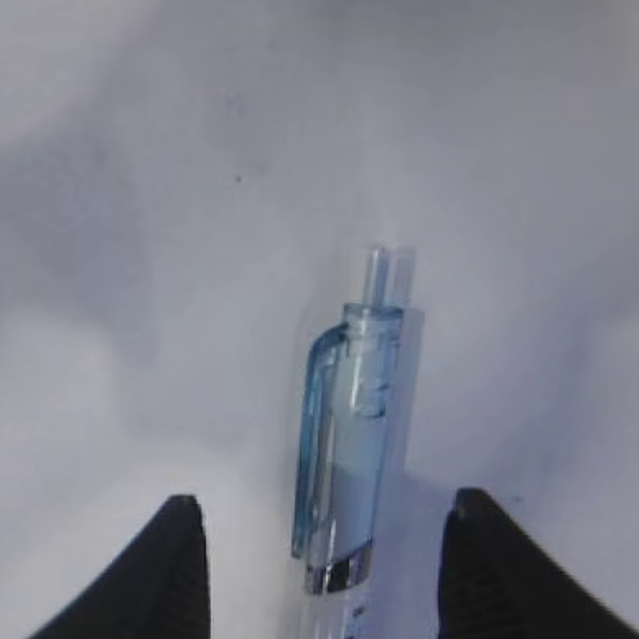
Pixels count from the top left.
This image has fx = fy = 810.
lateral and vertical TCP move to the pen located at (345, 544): Right 5 mm, down 19 mm.
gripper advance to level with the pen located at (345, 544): 17 mm.
